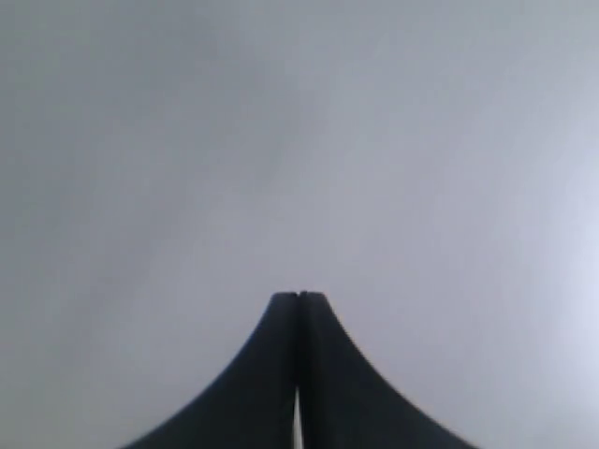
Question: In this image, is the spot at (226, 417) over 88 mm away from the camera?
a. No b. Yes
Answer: a

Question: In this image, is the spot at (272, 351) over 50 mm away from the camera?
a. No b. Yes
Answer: b

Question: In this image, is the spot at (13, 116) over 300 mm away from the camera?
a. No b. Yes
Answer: b

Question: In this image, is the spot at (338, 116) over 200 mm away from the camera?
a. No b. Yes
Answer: b

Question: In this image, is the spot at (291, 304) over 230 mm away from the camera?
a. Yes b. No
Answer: b

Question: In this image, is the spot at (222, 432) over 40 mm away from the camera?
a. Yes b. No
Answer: a

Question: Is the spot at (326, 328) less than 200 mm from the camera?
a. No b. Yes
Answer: b

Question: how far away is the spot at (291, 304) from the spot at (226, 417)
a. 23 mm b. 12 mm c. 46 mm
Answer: c

